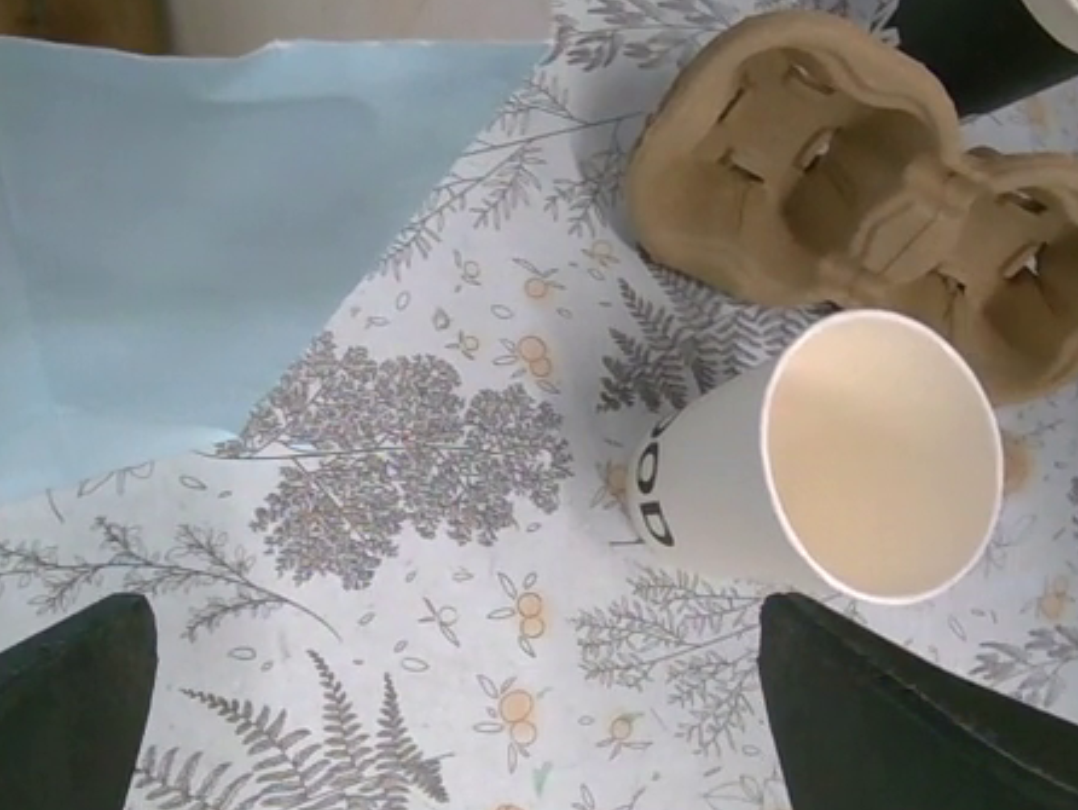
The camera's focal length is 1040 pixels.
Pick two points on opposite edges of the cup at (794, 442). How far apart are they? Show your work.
Actual size ~ 10.6 cm
Edges: (665, 420), (1001, 478)
Apparent size = sqrt((1001 - 665)**2 + (478 - 420)**2) = 341 px
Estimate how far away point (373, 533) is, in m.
0.367
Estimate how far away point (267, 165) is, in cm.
12.3
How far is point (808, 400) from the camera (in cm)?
37.2
